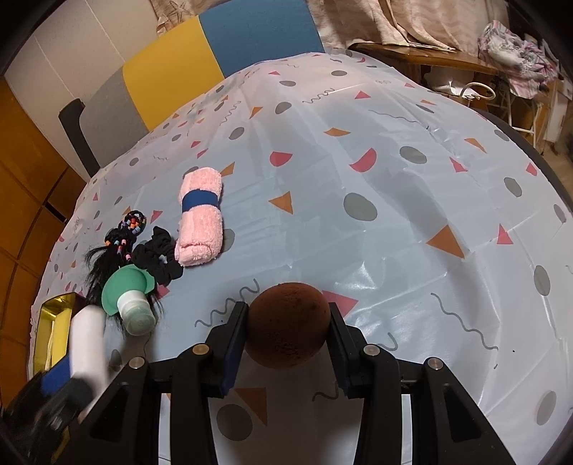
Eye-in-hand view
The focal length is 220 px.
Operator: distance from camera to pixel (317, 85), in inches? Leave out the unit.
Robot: 11.9
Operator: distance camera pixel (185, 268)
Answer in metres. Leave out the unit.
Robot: 0.213
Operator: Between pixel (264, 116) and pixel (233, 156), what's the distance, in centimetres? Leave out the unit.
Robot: 8.3
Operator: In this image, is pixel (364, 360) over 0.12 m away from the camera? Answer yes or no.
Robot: No.
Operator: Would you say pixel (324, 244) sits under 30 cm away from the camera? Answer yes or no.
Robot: Yes.
